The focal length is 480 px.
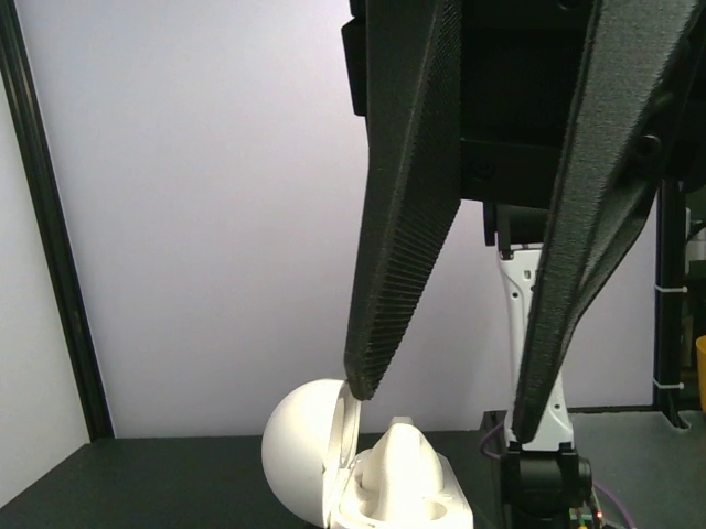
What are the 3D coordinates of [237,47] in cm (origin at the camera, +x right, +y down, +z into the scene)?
(-17.9, -34.1, 77.5)

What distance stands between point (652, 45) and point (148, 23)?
0.883 m

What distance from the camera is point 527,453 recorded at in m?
0.462

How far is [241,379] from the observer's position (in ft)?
2.910

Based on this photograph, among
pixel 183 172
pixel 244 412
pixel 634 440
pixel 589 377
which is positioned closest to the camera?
pixel 634 440

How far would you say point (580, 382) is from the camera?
0.772 metres

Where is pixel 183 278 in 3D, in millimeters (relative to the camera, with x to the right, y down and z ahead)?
(-293, 25, 870)

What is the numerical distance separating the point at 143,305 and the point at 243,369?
21.1cm

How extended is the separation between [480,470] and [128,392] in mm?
661

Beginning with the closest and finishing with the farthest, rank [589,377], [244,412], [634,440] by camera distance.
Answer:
[634,440], [589,377], [244,412]

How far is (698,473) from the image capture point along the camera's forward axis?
0.582 metres

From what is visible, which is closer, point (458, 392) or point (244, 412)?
point (458, 392)

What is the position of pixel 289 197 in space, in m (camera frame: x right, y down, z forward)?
(-0.102, -0.110, 0.806)

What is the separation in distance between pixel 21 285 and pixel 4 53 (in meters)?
0.372

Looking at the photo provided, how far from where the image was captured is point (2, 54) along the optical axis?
0.817 metres

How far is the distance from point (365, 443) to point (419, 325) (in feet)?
0.694

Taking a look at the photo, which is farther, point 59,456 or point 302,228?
point 59,456

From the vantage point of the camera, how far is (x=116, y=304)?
0.905 metres

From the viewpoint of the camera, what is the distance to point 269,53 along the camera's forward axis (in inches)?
30.19

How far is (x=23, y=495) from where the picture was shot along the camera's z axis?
2.507 feet

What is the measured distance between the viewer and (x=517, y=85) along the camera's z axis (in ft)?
0.379

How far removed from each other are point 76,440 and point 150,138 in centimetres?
56.1
